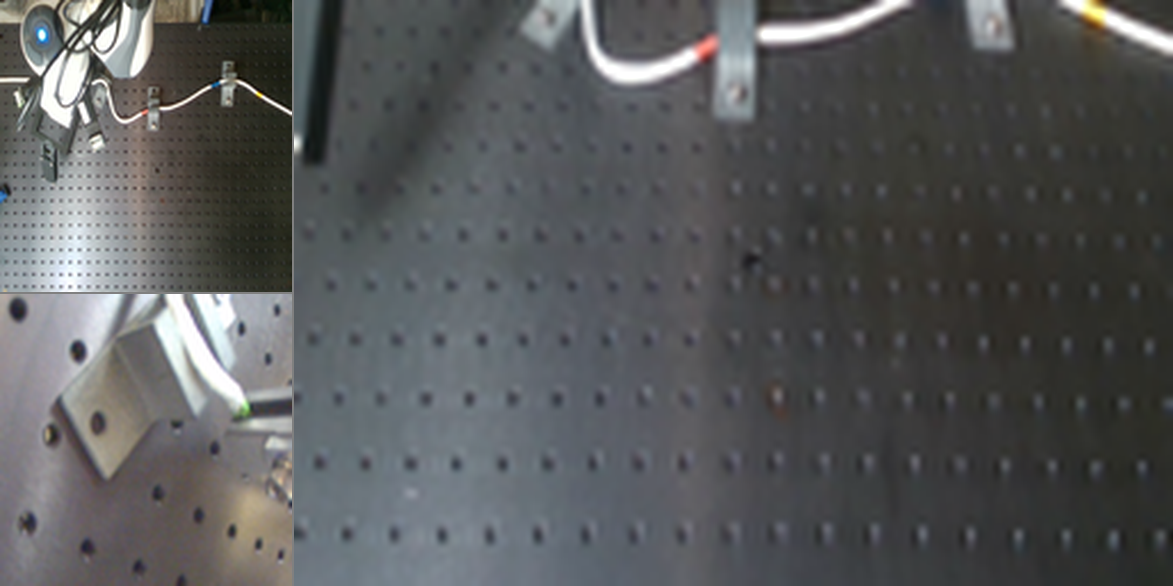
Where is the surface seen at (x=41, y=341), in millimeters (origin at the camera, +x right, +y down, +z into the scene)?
(-37, -26, 116)

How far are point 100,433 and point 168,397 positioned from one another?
2.8 cm

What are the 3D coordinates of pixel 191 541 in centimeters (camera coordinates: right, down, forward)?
(2.1, 3.6, 15.8)

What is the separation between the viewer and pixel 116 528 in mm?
136

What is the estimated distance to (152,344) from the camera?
11.3cm

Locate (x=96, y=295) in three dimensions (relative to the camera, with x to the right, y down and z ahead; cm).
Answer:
(-1.9, -4.1, 12.6)

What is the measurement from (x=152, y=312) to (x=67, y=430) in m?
0.044

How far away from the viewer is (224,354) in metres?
0.124

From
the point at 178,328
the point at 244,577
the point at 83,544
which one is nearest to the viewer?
the point at 178,328

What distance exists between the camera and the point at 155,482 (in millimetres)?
145

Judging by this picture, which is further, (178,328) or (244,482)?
(244,482)

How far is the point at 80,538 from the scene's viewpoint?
12.7 cm

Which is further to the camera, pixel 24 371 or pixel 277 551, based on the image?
pixel 277 551

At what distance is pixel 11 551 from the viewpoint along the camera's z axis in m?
0.113

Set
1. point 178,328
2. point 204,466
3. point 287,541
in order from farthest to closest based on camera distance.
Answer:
point 287,541, point 204,466, point 178,328

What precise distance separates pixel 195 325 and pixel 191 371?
1.6 cm

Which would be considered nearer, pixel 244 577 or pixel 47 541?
pixel 47 541

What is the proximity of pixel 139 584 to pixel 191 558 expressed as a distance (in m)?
0.029

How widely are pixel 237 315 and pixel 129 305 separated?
2.54 inches

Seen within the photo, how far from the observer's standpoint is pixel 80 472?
0.415 feet

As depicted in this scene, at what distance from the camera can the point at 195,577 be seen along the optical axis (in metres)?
0.160

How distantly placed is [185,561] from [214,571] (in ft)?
0.069

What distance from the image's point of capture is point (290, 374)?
197 millimetres
